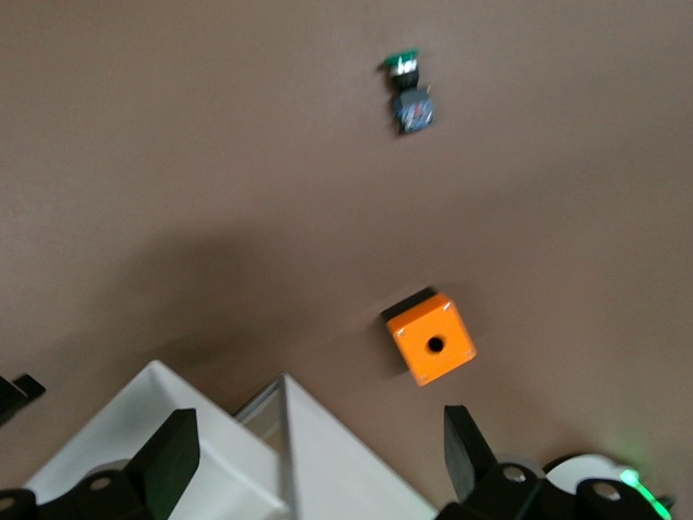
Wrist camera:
Question: How wide is the orange box at 427,327, for grasping purposes, in inches?
Answer: 3.0

